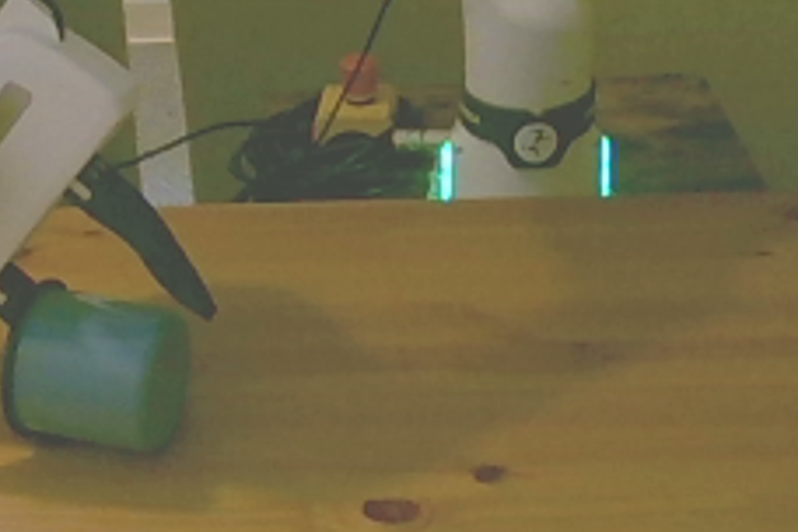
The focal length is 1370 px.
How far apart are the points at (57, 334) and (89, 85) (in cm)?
15.0
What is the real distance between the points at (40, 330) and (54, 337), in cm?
0.9
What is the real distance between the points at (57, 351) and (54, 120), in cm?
13.8
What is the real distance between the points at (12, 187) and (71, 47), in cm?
7.9
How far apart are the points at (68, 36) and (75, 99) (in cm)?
3.7
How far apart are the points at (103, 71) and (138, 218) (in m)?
0.077
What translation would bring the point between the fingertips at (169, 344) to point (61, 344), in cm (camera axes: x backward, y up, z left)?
-0.3, 0.0, 5.9
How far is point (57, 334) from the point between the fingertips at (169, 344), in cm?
6.1
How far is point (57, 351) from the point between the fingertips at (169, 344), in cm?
6.2
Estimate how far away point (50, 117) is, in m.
0.677
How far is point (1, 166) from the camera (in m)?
0.696
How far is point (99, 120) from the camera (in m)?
0.672
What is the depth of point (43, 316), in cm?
74.8
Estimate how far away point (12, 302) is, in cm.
74.2
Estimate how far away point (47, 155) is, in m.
0.687
